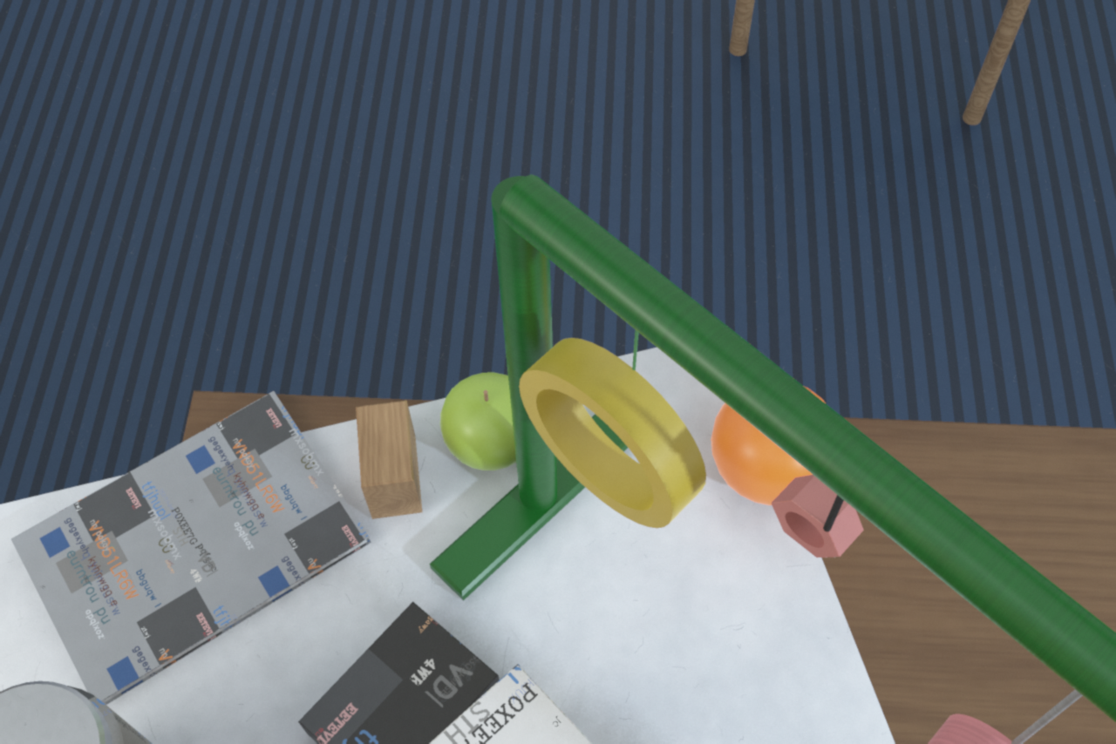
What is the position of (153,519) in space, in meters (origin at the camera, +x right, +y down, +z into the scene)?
(-0.256, 0.093, 0.805)

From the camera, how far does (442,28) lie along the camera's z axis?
207.5 cm

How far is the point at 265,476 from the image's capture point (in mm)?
819

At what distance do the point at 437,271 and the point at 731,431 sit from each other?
1.12 meters

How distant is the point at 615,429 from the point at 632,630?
246 millimetres

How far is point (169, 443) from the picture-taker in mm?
1705

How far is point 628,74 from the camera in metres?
2.02

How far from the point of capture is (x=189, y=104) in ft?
6.57

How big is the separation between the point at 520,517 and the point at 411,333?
1014mm

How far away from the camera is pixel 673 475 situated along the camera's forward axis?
57.1 centimetres

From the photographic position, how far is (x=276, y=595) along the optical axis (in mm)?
785

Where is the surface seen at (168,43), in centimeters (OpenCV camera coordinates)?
(-63.1, -53.4, 206.6)

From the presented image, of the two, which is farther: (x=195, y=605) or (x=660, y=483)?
(x=195, y=605)

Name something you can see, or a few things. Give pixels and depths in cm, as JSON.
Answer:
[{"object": "block", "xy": [388, 459], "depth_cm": 77.7}]

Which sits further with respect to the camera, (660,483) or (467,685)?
(467,685)

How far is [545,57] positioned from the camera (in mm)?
2040

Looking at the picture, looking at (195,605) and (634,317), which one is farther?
(195,605)

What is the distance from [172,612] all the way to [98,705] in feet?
0.51
